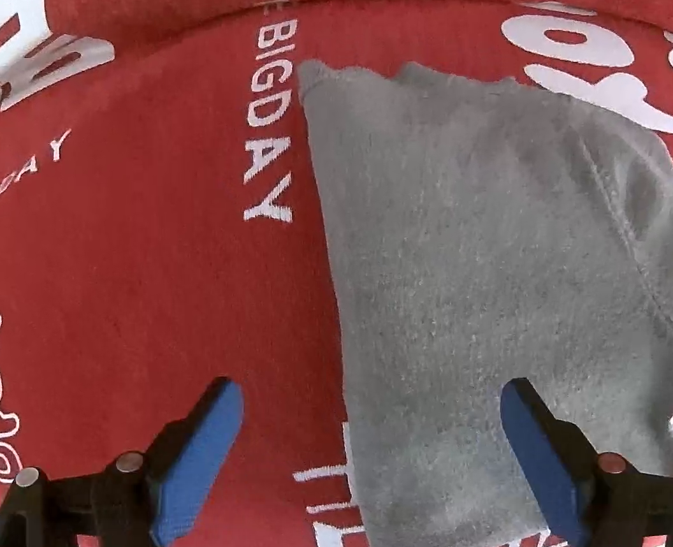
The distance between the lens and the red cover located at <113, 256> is 26.5 cm.
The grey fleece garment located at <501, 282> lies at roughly 17.5 cm from the camera.
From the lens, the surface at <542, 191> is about 18.5 cm away.
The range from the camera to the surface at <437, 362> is 16.9 cm.
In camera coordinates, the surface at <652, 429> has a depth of 16.5 cm.
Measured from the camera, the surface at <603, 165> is 18.3 cm away.
